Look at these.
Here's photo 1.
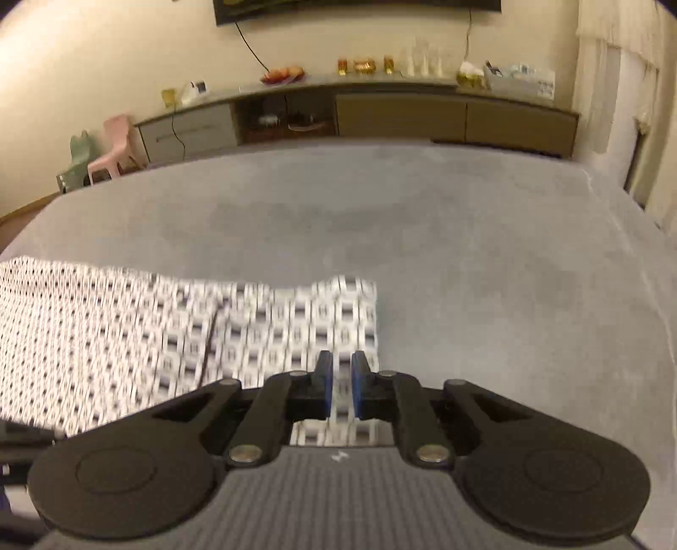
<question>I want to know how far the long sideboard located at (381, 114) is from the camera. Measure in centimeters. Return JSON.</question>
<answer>{"answer_cm": 121}</answer>
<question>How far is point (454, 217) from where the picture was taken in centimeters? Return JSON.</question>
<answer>{"answer_cm": 32}</answer>
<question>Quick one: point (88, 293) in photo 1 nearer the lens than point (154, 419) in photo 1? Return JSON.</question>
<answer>{"answer": false}</answer>
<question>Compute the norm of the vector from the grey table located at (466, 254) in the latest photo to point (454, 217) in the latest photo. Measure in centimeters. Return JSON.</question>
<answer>{"answer_cm": 6}</answer>
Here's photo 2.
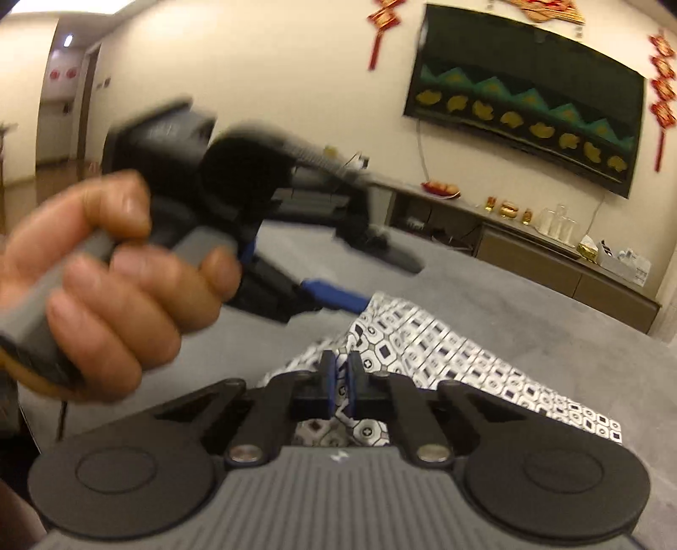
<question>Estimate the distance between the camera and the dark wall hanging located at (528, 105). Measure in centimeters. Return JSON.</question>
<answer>{"answer_cm": 125}</answer>
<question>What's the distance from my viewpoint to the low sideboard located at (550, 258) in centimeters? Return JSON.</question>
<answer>{"answer_cm": 127}</answer>
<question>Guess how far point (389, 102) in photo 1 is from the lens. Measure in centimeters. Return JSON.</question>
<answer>{"answer_cm": 116}</answer>
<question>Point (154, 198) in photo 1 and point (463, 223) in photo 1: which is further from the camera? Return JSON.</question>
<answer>{"answer": "point (154, 198) in photo 1"}</answer>
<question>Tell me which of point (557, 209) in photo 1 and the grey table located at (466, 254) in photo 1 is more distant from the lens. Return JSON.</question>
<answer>{"answer": "point (557, 209) in photo 1"}</answer>
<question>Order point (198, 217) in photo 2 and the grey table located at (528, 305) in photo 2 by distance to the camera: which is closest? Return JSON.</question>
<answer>{"answer": "point (198, 217) in photo 2"}</answer>
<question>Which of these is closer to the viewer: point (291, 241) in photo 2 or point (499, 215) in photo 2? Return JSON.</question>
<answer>{"answer": "point (291, 241) in photo 2"}</answer>
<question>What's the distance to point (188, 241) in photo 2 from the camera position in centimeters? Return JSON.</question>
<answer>{"answer_cm": 13}</answer>
